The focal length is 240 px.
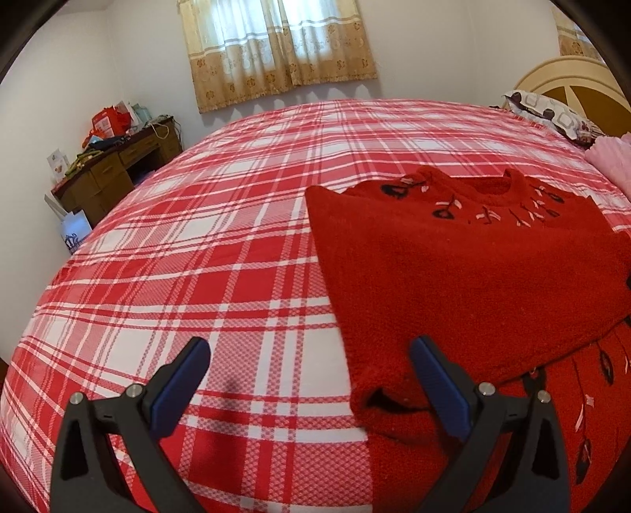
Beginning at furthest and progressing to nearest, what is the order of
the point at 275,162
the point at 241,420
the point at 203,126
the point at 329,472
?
the point at 203,126 → the point at 275,162 → the point at 241,420 → the point at 329,472

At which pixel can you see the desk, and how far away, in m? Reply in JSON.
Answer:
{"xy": [114, 166], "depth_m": 1.083}

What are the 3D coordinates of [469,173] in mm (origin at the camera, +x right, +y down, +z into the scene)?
(205, -122, 238)

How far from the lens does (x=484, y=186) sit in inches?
7.98

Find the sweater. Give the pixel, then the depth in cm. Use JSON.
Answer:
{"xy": [454, 268], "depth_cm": 11.8}

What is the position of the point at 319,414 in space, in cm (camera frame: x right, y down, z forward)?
(0.5, 6.9, 10.0)

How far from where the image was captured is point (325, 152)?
343 mm

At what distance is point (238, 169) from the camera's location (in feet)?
1.188

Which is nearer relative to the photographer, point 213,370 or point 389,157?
point 213,370

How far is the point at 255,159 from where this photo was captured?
1.252 ft

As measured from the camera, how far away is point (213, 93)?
147.1cm

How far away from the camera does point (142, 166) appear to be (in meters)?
1.507

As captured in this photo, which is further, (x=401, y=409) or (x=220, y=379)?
(x=220, y=379)

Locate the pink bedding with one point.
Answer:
(613, 158)

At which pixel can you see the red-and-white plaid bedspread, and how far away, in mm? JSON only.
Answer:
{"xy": [205, 253], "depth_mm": 214}

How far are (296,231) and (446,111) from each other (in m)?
0.787

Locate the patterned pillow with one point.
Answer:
(552, 115)

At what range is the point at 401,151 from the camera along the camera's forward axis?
30.8 cm

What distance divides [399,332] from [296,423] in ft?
0.215

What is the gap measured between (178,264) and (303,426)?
0.184 metres

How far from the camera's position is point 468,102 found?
134.5 cm
